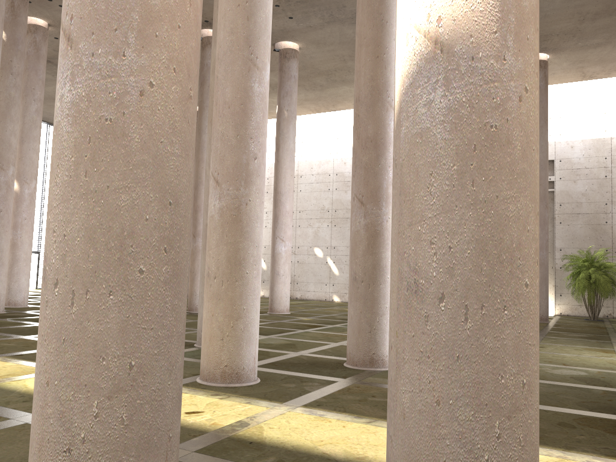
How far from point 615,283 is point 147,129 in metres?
23.8

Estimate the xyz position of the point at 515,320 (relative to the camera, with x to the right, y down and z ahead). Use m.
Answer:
(1.02, 0.44, 2.63)

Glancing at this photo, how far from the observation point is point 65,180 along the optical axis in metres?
2.81

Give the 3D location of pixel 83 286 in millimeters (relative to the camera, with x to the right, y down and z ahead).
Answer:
(-1143, 284, 2721)

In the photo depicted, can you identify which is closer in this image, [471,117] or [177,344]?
[471,117]

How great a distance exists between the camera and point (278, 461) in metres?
4.35

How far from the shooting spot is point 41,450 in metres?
2.71

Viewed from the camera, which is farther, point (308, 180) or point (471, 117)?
point (308, 180)

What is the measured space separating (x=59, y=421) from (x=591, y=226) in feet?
85.4

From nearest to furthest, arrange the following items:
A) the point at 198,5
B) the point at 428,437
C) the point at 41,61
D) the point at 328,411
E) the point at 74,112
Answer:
the point at 428,437 → the point at 74,112 → the point at 198,5 → the point at 328,411 → the point at 41,61

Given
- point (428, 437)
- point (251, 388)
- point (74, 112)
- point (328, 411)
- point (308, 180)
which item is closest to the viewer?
point (428, 437)

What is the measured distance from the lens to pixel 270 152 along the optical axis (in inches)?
1298

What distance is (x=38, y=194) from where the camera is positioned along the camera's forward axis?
3317 centimetres

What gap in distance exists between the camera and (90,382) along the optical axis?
2.68 meters

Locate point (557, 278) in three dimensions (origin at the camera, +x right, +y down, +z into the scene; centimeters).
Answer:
(1167, 220, 2491)

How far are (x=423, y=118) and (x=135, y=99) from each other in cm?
152

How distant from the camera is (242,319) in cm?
725

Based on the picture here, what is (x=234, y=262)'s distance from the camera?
727cm

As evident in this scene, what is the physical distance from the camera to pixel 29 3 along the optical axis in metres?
18.4

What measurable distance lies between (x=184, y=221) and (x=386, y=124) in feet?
21.7

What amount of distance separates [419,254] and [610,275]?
885 inches

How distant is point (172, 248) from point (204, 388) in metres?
4.46

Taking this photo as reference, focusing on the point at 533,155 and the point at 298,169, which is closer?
the point at 533,155
